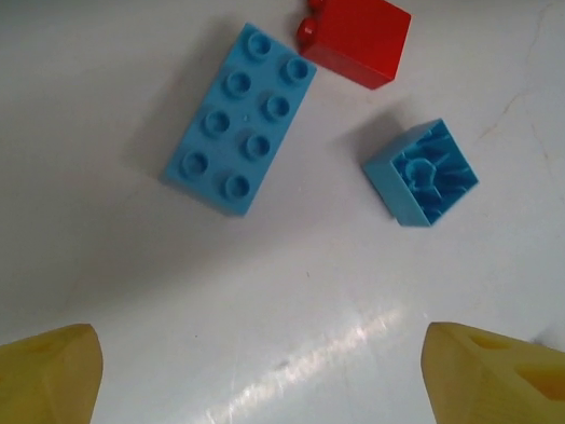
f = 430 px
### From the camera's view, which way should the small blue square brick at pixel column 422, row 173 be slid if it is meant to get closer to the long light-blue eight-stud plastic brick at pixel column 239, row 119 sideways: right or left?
left

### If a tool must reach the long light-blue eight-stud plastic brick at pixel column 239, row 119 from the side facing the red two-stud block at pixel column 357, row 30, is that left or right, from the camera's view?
right

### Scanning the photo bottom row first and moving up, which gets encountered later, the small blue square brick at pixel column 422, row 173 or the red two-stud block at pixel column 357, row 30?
the red two-stud block

